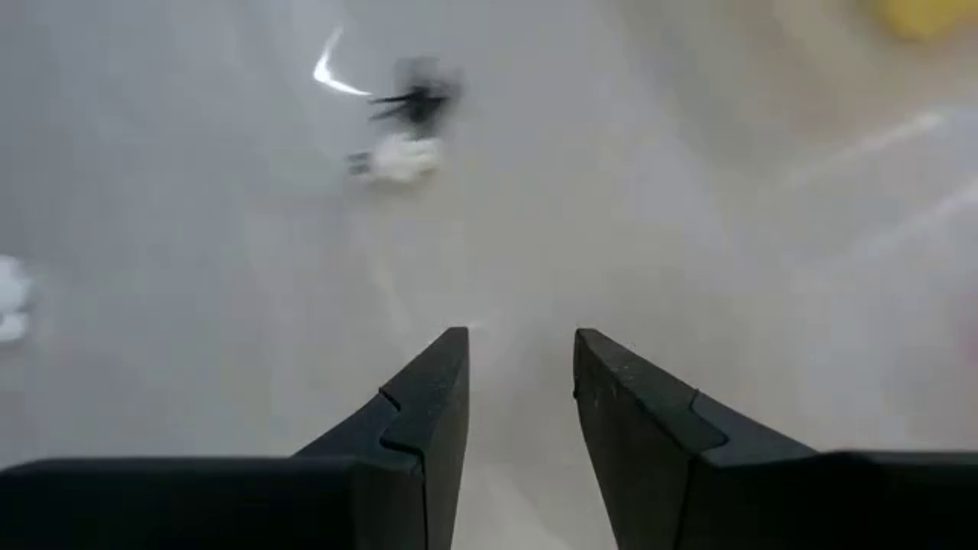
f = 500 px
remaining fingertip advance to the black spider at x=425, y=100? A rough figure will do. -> 11 centimetres
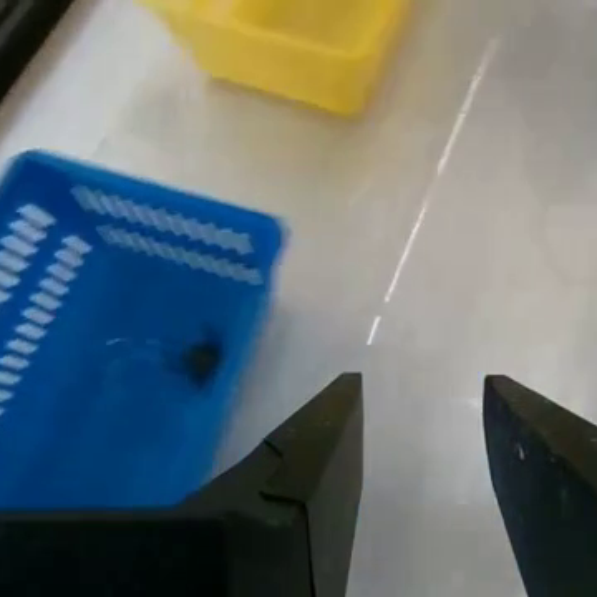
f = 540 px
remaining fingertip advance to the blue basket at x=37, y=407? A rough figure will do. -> 10 centimetres
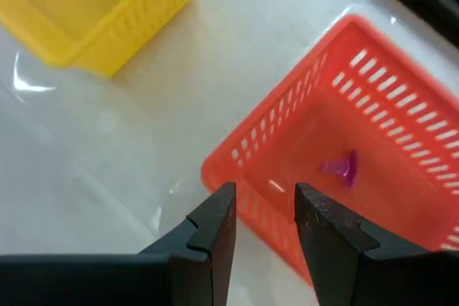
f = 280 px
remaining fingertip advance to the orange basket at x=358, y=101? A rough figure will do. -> 8 centimetres
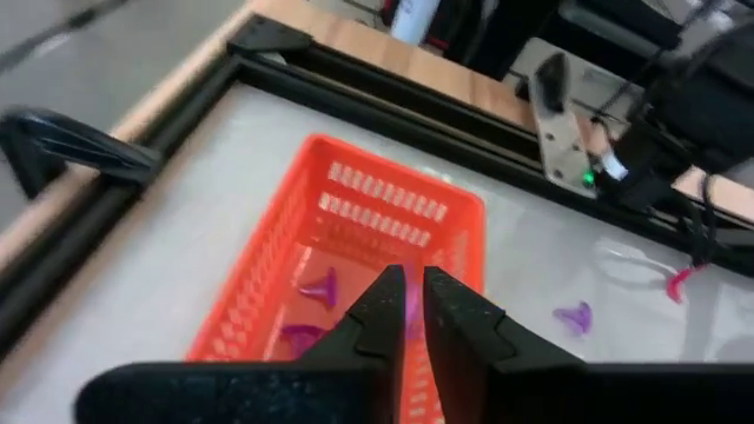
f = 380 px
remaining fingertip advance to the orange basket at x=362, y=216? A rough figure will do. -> 14 centimetres
